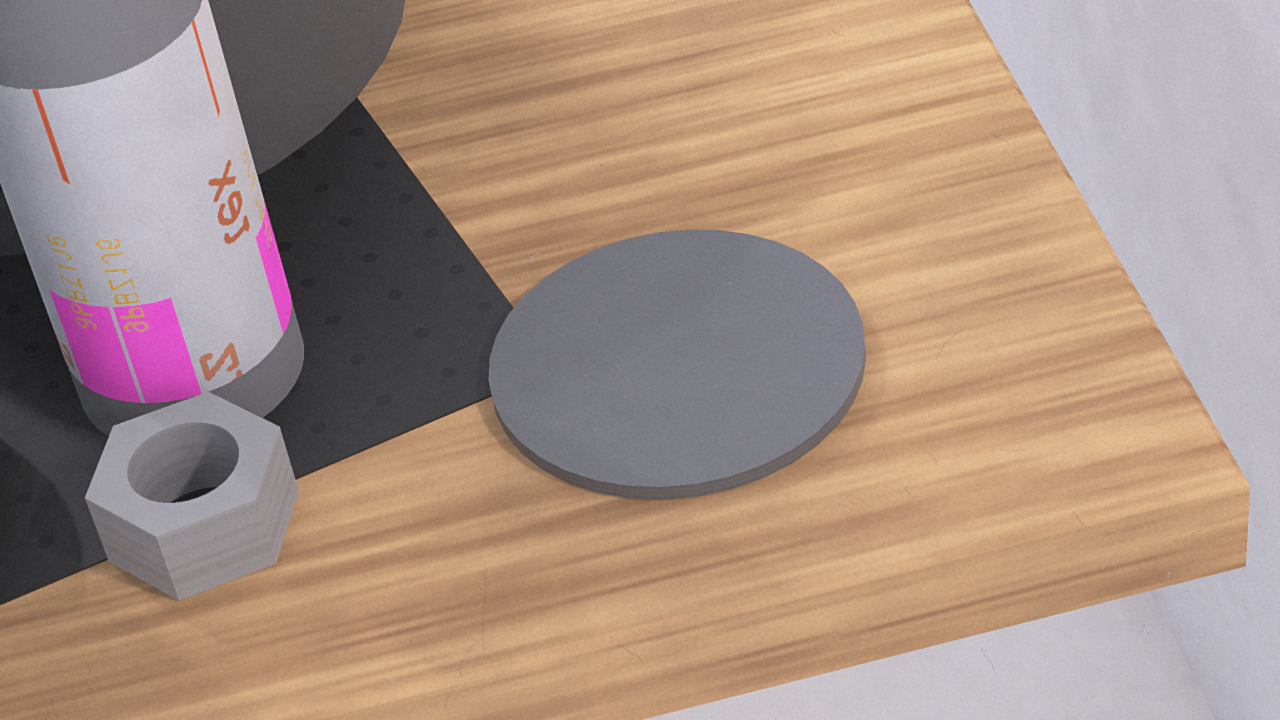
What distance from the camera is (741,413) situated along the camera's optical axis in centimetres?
58.1

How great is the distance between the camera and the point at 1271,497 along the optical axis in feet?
4.313

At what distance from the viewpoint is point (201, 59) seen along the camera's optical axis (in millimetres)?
548

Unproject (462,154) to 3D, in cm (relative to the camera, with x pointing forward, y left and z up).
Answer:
(67.0, 4.6, 5.3)

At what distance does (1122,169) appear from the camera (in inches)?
56.53

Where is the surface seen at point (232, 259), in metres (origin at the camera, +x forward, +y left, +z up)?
(0.576, 0.090, 0.022)

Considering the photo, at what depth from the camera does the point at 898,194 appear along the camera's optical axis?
0.638 m

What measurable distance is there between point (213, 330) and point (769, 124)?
0.162 metres

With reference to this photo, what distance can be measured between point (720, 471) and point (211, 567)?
112 mm

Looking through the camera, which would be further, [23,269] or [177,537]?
[23,269]

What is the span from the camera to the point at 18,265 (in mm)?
658

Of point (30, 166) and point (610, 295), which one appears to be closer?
point (30, 166)

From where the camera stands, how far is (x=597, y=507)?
1.873 feet

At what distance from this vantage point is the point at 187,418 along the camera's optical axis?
577 millimetres

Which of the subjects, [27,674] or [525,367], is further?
[525,367]

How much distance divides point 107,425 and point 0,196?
3.15 inches

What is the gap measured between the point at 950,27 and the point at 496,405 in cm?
17.7
